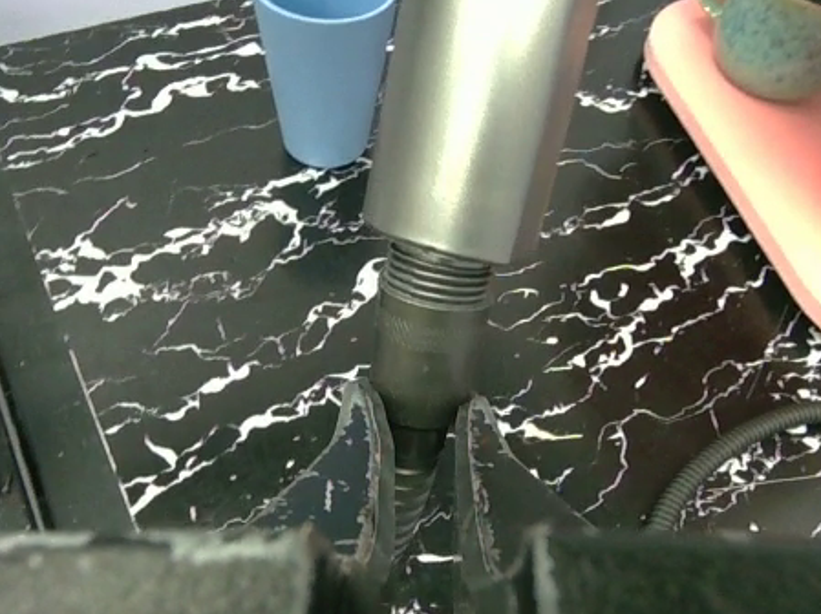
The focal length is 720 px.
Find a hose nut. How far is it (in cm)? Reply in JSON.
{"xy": [417, 386], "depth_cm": 13.0}
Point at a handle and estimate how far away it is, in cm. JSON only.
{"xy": [496, 64], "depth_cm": 10.8}
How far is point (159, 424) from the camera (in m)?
0.387
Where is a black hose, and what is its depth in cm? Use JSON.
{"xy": [798, 415], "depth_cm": 42.6}
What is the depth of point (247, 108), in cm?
53.2
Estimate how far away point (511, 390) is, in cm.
42.6
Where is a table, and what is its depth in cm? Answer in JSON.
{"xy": [178, 231], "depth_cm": 46.1}
